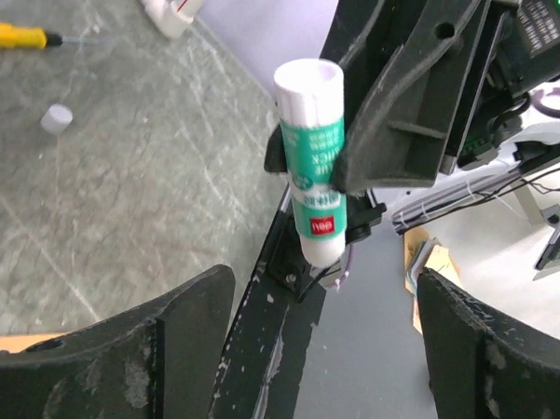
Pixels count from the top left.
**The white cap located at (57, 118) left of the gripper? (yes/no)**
yes

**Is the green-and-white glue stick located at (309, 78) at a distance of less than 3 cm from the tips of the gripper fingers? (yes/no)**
no

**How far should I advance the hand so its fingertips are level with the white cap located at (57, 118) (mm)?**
~232 mm

